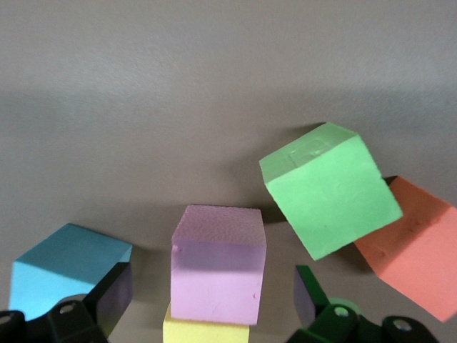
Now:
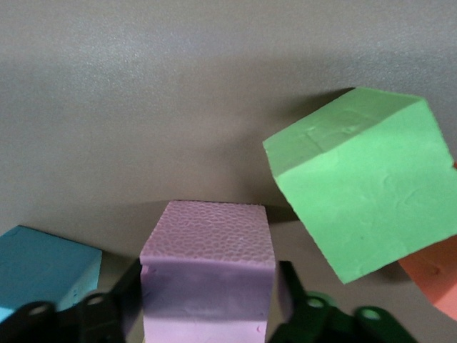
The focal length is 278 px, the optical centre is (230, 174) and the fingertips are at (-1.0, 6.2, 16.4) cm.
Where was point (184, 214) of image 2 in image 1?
[200, 213]
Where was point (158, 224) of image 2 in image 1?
[182, 220]
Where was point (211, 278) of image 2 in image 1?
[221, 254]
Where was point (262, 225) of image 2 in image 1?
[258, 222]
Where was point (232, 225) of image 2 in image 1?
[235, 221]
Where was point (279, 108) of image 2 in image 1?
[271, 136]
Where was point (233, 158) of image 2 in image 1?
[237, 173]
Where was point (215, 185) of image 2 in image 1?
[223, 193]
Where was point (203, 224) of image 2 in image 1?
[214, 220]
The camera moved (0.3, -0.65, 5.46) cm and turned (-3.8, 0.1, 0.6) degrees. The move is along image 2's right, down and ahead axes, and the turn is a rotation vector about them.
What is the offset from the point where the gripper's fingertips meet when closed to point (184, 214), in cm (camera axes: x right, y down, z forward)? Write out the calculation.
Same point in image 1: (200, 213)
Lens distortion: small
With the camera's turn undone = (200, 213) rotated by (3.8, -0.1, -0.6) degrees = (200, 195)
Parallax in y = 195 - 214 = -19 px
Pixels from centre = 195 - 174 = 21 px
Depth = (focal length * move down - pixels from centre * move ahead) / parallax = (278 * (-0.65) - 21 * 5.46) / (-19) = (-180.7 - 114.66) / (-19) = -295.36 / (-19) = 15.5 cm
Right of the camera = (x - centre x) * depth / focal length = (184 - 230) * 15.5 / 278 = -2.6 cm
Down from the camera = (y - centre y) * depth / focal length = (214 - 174) * 15.5 / 278 = 2.2 cm
Offset = (right, down, depth) - fingertips = (-2.6, 2.2, 15.5) - (-1.0, 6.2, 16.4) = (-1.6, -4.0, -0.9) cm
If I closed now, would that point be between the fingertips? no
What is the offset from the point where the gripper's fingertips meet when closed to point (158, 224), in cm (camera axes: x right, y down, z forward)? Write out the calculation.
Same point in image 1: (182, 220)
Lens distortion: small
With the camera's turn undone = (182, 220) rotated by (3.8, -0.1, -0.6) degrees = (182, 202)
Parallax in x = 182 - 158 = 24 px
Pixels from centre = 182 - 230 = -48 px
Depth = (focal length * move right - pixels from centre * move ahead) / parallax = (278 * 0.3 - (-48) * 5.46) / 24 = (83.4 - (-262.08)) / 24 = 345.48 / 24 = 14.4 cm
Right of the camera = (x - centre x) * depth / focal length = (158 - 230) * 14.4 / 278 = -3.7 cm
Down from the camera = (y - centre y) * depth / focal length = (224 - 174) * 14.4 / 278 = 2.6 cm
Offset = (right, down, depth) - fingertips = (-3.7, 2.6, 14.4) - (-1.0, 6.2, 16.4) = (-2.7, -3.6, -2.0) cm
If I closed now, would that point be between the fingertips? no
